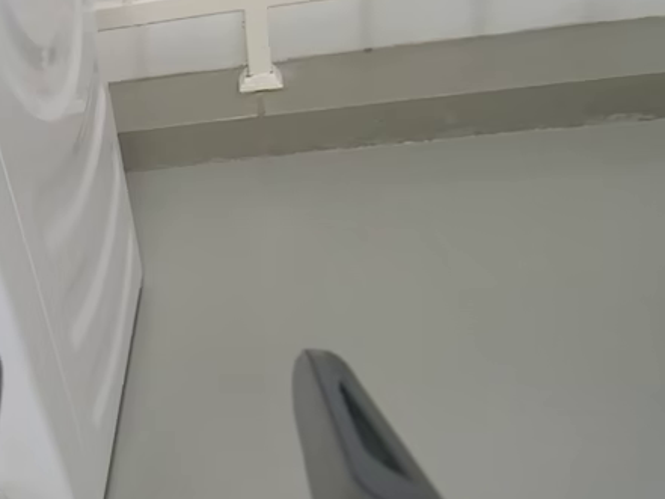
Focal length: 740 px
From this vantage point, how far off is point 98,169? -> 69.4 cm.
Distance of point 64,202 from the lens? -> 56.6 cm.
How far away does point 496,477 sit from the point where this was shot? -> 67.7 cm.
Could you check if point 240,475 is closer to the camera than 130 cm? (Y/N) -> Y.
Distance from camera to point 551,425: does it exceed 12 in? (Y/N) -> Y.
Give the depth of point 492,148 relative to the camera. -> 118.2 cm.
